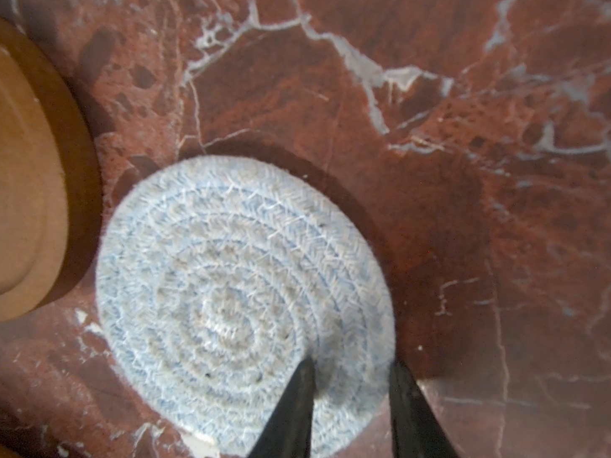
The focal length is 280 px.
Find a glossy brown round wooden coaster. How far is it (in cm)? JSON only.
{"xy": [27, 163], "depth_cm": 9.6}
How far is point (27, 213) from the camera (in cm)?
10.0
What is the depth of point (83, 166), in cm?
9.7
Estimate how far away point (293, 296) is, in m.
0.09
